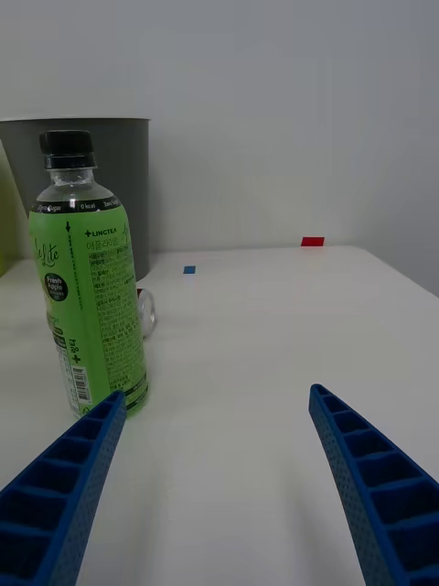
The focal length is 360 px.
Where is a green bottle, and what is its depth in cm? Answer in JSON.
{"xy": [88, 302], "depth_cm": 23.1}
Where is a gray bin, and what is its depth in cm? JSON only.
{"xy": [119, 182], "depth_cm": 47.0}
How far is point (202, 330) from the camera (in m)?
0.409
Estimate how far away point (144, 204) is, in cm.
52.7
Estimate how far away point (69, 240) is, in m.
0.213
